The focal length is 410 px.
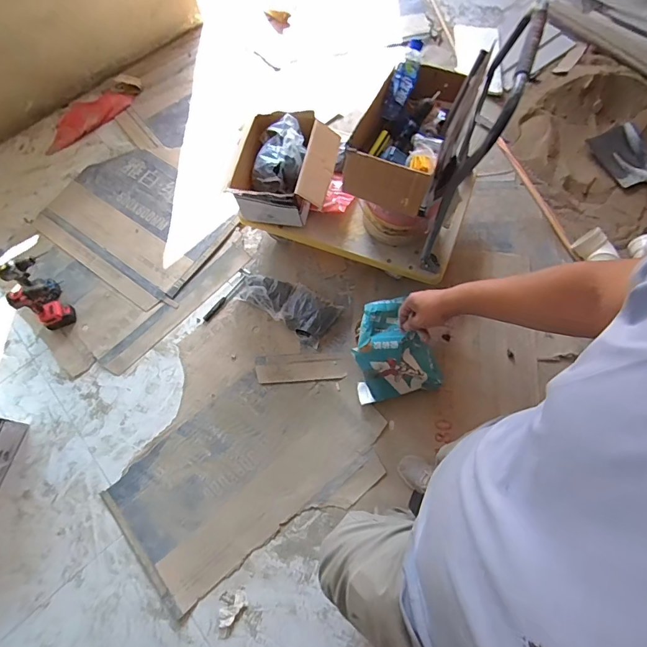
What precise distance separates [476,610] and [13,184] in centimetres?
242.1

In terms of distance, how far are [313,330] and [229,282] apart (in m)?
0.422

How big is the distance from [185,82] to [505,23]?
65.94 inches

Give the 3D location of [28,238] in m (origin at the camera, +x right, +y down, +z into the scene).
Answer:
(-1.296, -0.373, 1.798)

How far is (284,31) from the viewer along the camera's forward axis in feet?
7.099

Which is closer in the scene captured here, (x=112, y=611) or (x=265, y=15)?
(x=112, y=611)

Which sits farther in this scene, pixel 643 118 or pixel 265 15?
pixel 265 15

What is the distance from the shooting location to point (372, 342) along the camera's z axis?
130.6cm

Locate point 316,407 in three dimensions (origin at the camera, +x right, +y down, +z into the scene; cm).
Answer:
(-2.4, 31.0, 150.4)

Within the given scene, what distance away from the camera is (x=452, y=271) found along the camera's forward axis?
171.1 centimetres

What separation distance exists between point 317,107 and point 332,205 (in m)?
1.092

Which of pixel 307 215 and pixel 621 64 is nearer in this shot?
pixel 307 215

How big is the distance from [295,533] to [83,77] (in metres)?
2.309

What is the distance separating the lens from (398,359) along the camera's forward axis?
4.260ft

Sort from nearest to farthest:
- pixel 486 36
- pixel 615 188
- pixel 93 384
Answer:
1. pixel 93 384
2. pixel 615 188
3. pixel 486 36

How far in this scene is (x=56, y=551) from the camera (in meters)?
1.377

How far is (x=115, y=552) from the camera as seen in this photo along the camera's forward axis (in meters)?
1.363

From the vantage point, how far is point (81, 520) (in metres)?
1.409

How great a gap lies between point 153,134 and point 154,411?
132.4 centimetres

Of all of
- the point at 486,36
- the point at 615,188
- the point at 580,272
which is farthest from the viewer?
the point at 486,36

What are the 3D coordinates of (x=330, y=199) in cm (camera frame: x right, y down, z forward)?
(2.5, -48.3, 159.4)

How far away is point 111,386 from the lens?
1.560 metres

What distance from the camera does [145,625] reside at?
126.0 centimetres
